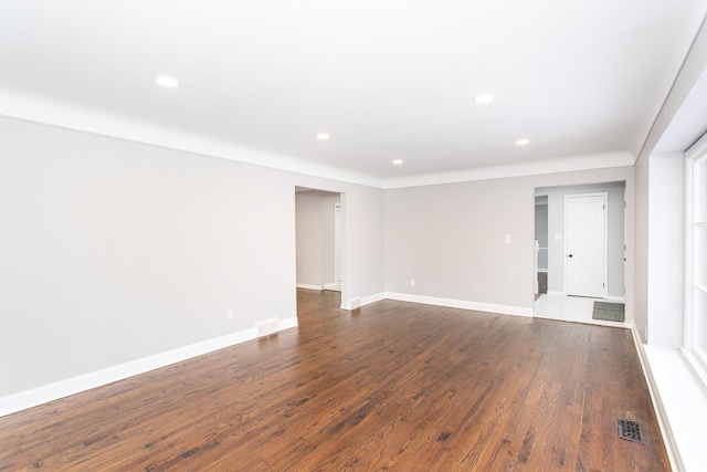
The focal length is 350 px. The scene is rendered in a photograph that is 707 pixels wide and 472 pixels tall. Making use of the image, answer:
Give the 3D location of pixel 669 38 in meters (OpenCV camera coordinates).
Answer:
(1.67, -1.04, 1.84)

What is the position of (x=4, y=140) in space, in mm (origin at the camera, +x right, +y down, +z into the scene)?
(-2618, -714, 2617)

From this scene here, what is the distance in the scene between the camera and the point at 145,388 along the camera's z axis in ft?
9.98

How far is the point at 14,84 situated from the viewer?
8.00ft

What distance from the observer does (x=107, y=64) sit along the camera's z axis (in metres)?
2.16

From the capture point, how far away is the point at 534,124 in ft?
11.1

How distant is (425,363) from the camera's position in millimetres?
3570

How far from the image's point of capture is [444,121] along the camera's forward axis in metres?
3.25

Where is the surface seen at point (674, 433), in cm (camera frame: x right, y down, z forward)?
(178, 110, 193)

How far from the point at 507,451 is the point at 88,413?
2976mm

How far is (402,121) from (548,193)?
208 inches

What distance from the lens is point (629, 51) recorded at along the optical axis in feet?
6.53

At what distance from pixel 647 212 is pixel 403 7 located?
308 centimetres

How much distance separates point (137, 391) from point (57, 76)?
8.16 feet

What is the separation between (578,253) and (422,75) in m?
6.38

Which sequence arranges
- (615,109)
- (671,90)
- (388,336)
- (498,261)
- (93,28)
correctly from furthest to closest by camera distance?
(498,261) → (388,336) → (615,109) → (671,90) → (93,28)

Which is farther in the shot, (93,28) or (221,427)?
(221,427)

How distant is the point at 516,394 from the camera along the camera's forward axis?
287 cm

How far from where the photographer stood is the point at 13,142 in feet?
8.72

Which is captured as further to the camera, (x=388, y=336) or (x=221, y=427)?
(x=388, y=336)

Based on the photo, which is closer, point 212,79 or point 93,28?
point 93,28

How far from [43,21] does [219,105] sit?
4.03ft

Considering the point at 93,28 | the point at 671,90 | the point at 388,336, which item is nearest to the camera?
the point at 93,28
